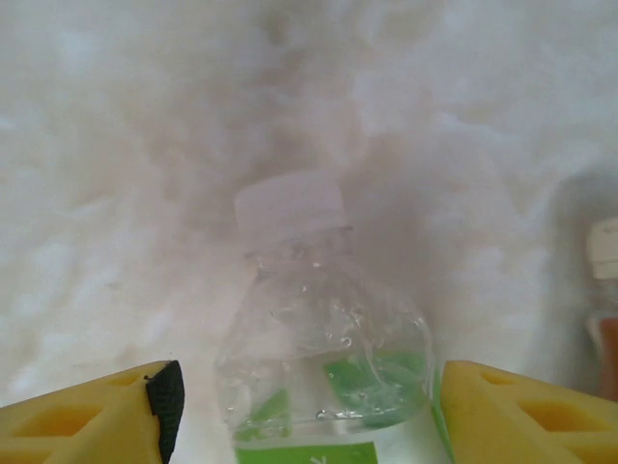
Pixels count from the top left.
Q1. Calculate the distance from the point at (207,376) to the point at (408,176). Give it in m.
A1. approx 0.112 m

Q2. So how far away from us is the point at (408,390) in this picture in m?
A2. Looks like 0.127 m.

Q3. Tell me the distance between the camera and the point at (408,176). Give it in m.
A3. Depth: 0.141 m.

